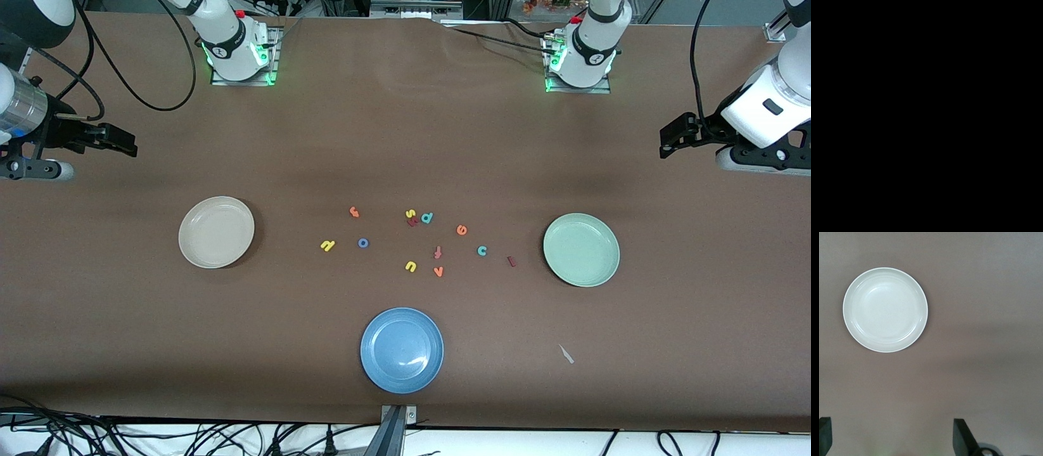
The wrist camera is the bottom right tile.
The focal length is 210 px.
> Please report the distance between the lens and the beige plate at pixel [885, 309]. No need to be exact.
20 inches
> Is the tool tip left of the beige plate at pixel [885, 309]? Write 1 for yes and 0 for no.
0
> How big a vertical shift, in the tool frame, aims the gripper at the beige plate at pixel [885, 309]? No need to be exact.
Up 4 inches
